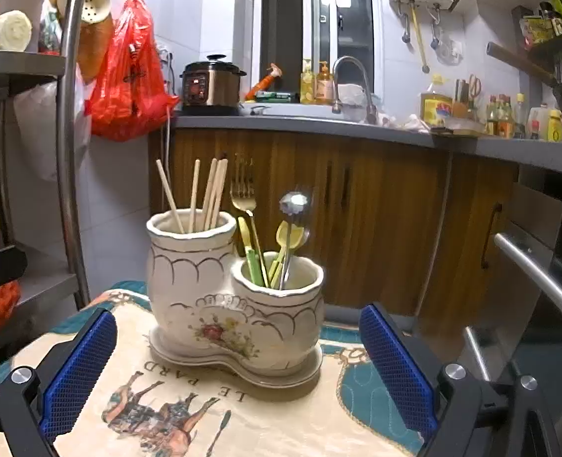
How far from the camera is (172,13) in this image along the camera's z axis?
45.22 inches

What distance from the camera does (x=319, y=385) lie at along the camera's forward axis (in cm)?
28.4

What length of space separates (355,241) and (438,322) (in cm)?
42.7

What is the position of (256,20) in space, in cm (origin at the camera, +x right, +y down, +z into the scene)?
(-11.0, -129.5, 158.4)

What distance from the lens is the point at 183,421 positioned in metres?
0.220

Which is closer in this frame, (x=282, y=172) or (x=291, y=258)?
(x=291, y=258)

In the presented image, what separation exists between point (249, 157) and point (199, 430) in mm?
1011

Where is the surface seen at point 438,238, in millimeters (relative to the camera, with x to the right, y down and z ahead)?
(586, 37, 1027)

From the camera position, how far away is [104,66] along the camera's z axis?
81.9 cm

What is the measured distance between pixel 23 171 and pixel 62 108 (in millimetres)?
391

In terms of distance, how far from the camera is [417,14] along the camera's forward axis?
1.210 meters

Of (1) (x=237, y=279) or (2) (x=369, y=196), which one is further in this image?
(2) (x=369, y=196)

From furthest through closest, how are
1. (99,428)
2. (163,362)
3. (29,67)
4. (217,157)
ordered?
(217,157)
(29,67)
(163,362)
(99,428)

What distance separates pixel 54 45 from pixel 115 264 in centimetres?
87.5

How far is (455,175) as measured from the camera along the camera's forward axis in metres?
0.897

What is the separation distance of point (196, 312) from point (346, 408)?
0.171 m

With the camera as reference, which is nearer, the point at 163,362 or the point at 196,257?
the point at 196,257

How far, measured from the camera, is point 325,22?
4.959 feet

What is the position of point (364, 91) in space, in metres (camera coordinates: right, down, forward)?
(0.452, -0.701, 1.439)

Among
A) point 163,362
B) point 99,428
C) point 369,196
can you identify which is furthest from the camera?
point 369,196

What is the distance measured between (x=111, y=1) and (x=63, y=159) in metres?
0.711

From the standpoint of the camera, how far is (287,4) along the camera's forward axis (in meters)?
1.517

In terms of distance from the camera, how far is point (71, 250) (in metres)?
0.503
